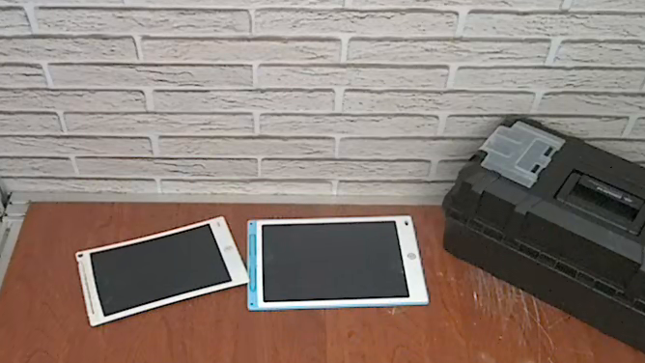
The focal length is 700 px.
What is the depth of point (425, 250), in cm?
116.1
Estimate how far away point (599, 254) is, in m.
0.953
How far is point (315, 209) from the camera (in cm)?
122.9
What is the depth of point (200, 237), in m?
1.184
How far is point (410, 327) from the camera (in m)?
1.068
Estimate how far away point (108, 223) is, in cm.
119.7
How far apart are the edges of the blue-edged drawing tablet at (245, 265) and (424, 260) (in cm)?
29.1
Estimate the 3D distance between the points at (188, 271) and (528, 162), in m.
0.552
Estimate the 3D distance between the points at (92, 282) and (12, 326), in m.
0.137
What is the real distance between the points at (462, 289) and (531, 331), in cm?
12.3
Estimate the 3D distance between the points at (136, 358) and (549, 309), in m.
0.639
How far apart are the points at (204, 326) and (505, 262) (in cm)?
45.9
